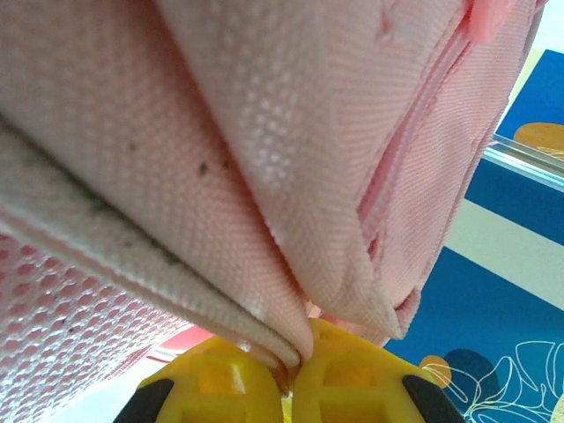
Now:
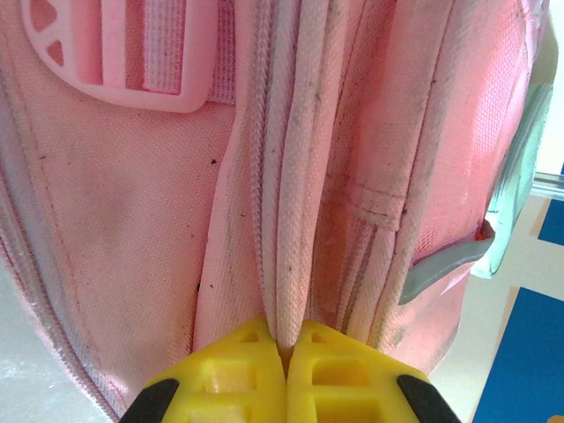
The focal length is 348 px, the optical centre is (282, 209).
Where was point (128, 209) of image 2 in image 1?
out of view
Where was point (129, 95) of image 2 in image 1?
out of view
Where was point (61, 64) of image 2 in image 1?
out of view
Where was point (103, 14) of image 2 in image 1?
out of view
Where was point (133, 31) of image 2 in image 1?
out of view
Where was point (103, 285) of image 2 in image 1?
out of view
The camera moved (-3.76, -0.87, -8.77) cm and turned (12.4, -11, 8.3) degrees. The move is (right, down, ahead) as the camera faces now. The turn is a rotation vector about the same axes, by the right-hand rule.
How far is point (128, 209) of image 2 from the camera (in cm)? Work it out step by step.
In image 1: out of view, so can't triangulate
Estimated depth ≈ 10.4 cm
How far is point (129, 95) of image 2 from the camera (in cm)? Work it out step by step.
In image 1: out of view, so can't triangulate
Estimated depth ≈ 9.0 cm
